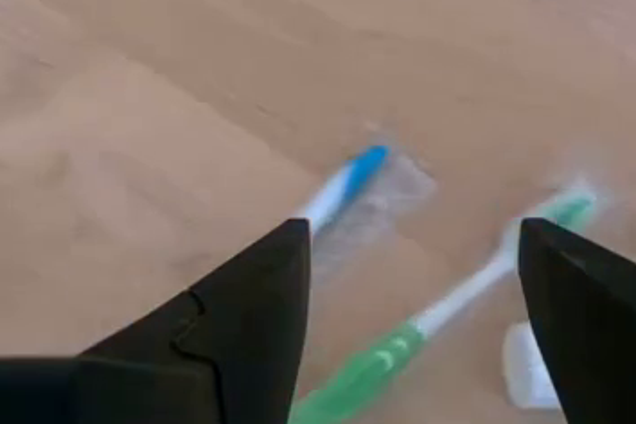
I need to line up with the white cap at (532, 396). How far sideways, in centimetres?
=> Should be 4.0 cm to the right.
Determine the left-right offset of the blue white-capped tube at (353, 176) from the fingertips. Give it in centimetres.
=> My estimate is 1.2 cm to the left.
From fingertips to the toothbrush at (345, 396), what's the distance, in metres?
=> 0.077 m away.
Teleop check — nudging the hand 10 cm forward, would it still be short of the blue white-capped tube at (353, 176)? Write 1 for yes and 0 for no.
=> 0
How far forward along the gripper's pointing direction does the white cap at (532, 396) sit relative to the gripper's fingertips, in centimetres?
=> 3.6 cm in the pointing direction.
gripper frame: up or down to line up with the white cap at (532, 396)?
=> You'd move down.
